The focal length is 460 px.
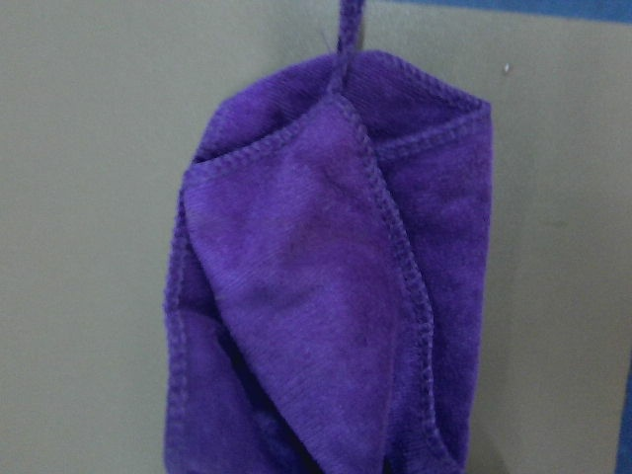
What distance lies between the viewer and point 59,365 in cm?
17.8

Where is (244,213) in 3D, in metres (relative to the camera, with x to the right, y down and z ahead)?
(-0.024, -0.007, 0.149)

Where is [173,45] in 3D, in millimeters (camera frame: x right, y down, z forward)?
(-54, -72, 173)

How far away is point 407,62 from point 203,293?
10.8 cm

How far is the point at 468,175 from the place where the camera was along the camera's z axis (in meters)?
0.16

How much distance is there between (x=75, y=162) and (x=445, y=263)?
5.67 inches

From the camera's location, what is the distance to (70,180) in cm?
17.6

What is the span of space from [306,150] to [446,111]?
53mm

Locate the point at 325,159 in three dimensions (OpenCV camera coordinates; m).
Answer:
(0.003, -0.025, 0.148)

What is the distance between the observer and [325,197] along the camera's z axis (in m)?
0.15

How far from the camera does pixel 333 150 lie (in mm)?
149

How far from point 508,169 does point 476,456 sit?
10.7cm

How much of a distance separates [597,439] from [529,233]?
0.08 m

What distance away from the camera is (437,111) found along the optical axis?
0.527 feet

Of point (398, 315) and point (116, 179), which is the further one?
point (116, 179)

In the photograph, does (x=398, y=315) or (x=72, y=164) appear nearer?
(x=398, y=315)

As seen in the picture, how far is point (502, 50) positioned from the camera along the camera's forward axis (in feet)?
0.55

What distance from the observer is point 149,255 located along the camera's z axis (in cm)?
17.5

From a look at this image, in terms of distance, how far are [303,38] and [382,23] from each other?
3.0 cm

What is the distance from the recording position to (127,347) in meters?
0.18
